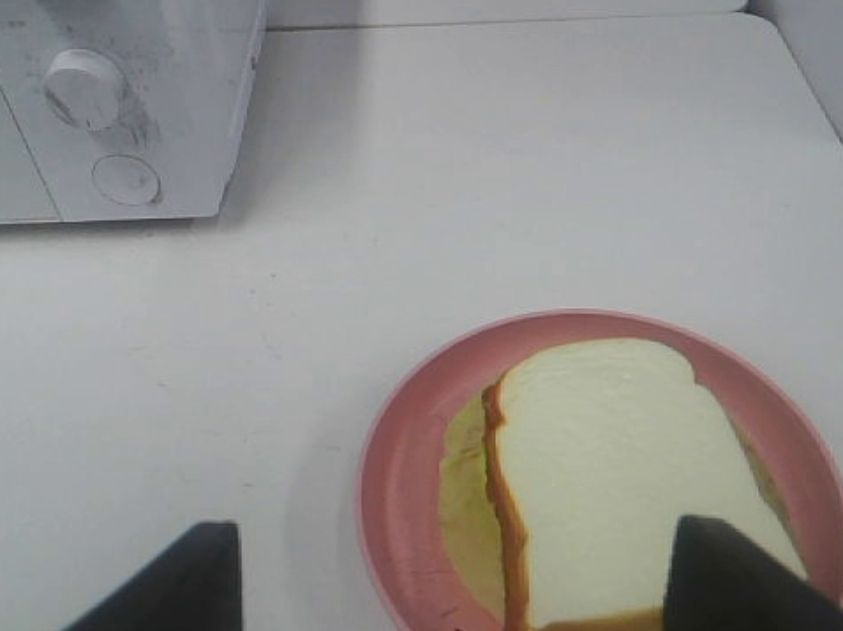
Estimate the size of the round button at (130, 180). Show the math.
Physical span ≈ 3.7 cm
Opposite edges: (92, 180), (159, 180)
Span in pixels = 159 − 92 = 67 px
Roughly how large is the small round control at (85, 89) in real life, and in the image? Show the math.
Physical span ≈ 3.8 cm
Opposite edges: (73, 123), (99, 54)
Span in pixels = √((99 − 73)² + (123 − 54)²) = 74 px
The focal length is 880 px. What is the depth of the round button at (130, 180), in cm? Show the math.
Depth = focal length × physical span / span in pixels = 880 × 3.7 / 67 = 48.6 cm
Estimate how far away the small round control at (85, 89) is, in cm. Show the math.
Depth = focal length × physical span / span in pixels = 880 × 3.8 / 74 = 45.2 cm
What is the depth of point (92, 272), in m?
0.519
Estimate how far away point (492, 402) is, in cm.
38.6
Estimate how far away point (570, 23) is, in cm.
69.7
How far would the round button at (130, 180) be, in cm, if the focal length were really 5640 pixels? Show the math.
Depth = focal length × physical span / span in pixels = 5640 × 3.7 / 67 = 311.5 cm
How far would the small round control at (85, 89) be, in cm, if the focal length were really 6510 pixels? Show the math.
Depth = focal length × physical span / span in pixels = 6510 × 3.8 / 74 = 334.3 cm
